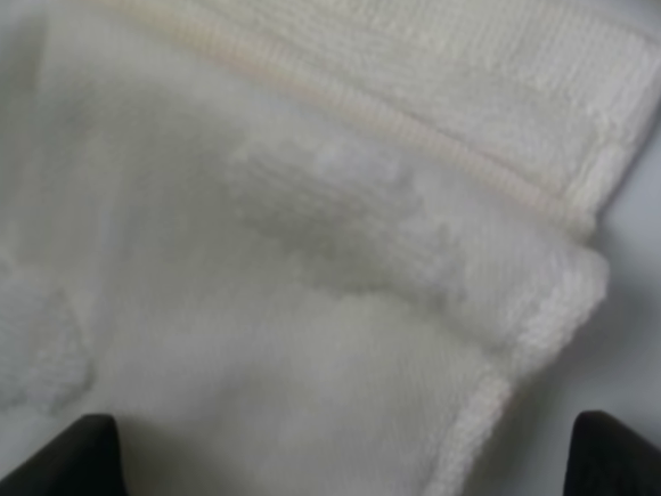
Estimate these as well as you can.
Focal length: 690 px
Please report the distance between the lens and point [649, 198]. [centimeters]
Looks like 12.1 cm.
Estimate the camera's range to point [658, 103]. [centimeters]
11.7 cm, roughly.
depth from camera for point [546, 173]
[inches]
It's 4.7 in away.
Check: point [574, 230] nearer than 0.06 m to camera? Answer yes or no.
no
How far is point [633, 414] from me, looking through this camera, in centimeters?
Around 12.8 cm.
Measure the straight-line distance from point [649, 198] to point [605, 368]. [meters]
Around 0.031 m, point to point.
